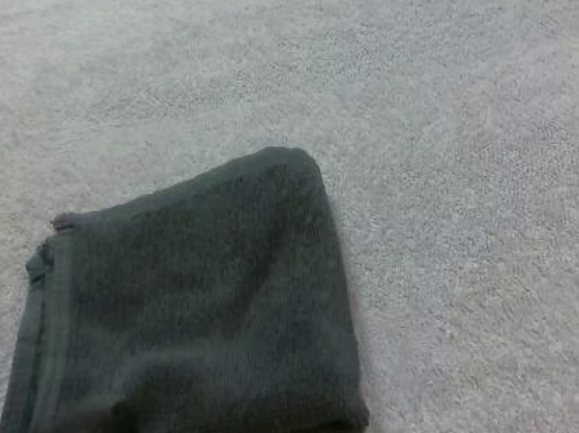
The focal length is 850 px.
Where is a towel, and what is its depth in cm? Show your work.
Location: (189, 302)
Edge pixels: (16, 352), (346, 286)
Apparent span = √((346 − 16)² + (352 − 286)²) = 337 px
Real span ≈ 14.7 cm
Distance from the camera = focal length × real span ÷ apparent span = 850 × 14.7 ÷ 337 = 37.1 cm
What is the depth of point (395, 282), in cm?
39.8
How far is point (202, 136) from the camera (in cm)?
48.2
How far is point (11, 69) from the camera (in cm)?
54.7
